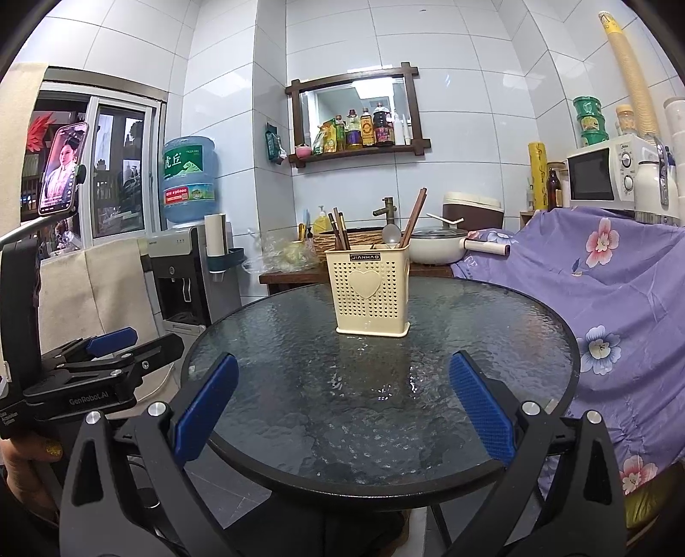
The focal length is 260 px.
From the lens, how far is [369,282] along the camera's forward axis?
44.4 centimetres

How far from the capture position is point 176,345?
0.152 meters

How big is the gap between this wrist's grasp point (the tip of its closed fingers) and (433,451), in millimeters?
170

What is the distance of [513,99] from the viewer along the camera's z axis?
1015 millimetres

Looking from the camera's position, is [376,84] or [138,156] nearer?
[138,156]

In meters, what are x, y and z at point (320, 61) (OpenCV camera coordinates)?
(-0.136, -1.329, 1.225)

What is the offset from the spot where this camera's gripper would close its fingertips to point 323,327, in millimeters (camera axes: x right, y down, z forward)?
(-41, 67, 400)

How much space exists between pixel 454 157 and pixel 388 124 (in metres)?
0.396

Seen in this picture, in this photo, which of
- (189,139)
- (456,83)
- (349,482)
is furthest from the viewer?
(456,83)

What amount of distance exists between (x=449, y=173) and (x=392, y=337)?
1.136m

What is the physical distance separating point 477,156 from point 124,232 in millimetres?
1819

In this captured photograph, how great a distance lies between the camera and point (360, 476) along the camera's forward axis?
7.20 inches

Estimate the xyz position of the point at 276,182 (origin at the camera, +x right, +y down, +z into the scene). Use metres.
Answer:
(-0.341, -0.484, 1.274)

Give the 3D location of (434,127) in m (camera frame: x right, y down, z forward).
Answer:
(0.498, -0.804, 1.197)

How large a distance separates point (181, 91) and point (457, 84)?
5.215ft

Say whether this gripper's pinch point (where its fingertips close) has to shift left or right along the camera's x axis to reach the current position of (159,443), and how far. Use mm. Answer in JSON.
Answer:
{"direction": "left", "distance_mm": 55}

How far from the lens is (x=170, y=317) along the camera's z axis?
105.2 centimetres

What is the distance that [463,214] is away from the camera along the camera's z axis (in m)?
1.053

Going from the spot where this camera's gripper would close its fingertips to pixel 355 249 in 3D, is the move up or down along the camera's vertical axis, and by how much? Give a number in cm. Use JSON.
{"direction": "up", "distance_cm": 8.3}

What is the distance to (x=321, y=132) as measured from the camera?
1.272 metres

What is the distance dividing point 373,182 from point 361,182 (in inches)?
2.50

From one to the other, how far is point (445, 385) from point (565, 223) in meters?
0.922

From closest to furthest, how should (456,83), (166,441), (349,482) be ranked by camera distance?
(166,441) < (349,482) < (456,83)

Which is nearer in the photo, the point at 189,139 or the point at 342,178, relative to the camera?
the point at 189,139

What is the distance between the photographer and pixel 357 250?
434 mm

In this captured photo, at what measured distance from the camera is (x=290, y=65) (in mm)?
1270
